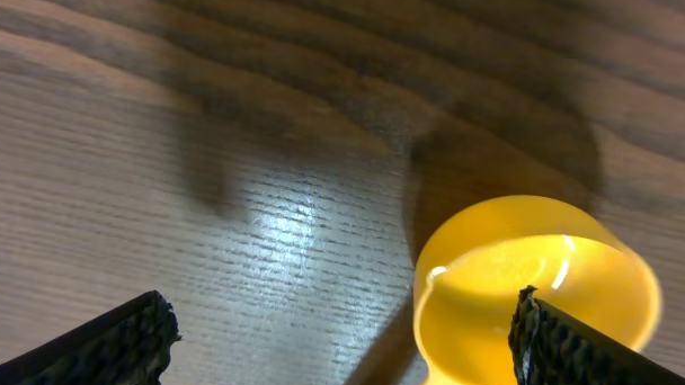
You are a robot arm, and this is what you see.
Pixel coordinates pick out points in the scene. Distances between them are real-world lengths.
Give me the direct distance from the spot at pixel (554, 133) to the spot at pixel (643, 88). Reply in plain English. The direct distance between the spot at pixel (554, 133) and the spot at pixel (643, 88) works out to 29 millimeters.
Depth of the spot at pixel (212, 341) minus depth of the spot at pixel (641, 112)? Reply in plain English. The spot at pixel (212, 341) sits deeper in the scene than the spot at pixel (641, 112), by 31 millimeters.
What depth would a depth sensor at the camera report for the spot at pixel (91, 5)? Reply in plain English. The z-distance from the camera to the spot at pixel (91, 5) is 102 millimeters.
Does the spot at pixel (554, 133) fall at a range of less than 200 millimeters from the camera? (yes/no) Yes.
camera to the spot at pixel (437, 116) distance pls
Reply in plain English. The spot at pixel (437, 116) lies at roughly 112 millimeters from the camera.
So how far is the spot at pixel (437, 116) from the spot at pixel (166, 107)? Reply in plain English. A straight line from the spot at pixel (437, 116) to the spot at pixel (166, 107) would be 83 millimeters long.
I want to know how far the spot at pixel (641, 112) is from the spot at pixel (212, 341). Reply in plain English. A string stretched from the spot at pixel (641, 112) to the spot at pixel (212, 341) would measure 169 millimeters.
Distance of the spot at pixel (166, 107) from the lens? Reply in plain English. In camera coordinates, the spot at pixel (166, 107) has a depth of 112 millimeters.
